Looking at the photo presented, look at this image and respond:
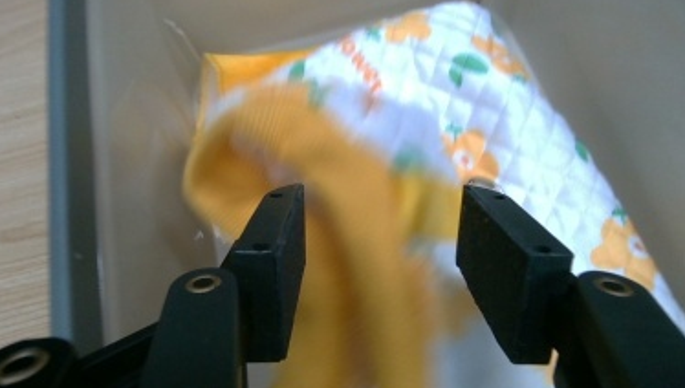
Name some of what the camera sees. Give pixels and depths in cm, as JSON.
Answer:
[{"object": "quilted cloth", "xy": [508, 123], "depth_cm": 14.9}]

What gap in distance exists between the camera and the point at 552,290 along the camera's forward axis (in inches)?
2.82

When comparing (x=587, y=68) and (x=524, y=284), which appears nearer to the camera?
(x=524, y=284)

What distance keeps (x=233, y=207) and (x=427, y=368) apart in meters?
0.084

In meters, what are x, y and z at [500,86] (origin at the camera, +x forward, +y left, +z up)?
(0.148, -0.059, 0.040)

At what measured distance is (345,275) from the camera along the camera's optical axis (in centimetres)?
11.3

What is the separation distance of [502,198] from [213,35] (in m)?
0.158

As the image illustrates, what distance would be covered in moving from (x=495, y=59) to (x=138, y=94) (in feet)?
0.430

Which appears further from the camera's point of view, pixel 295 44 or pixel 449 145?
pixel 295 44

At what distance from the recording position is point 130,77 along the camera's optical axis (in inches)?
5.27

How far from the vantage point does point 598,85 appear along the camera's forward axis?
0.553 feet

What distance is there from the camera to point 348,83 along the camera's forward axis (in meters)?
0.149

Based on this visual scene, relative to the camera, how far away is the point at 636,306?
0.061 m

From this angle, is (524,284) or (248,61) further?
(248,61)

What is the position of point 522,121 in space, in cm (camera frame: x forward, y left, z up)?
(14.8, -6.8, 2.7)

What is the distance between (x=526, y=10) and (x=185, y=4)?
0.535 feet

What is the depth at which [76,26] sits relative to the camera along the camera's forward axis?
0.370 feet

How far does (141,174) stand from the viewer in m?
0.124
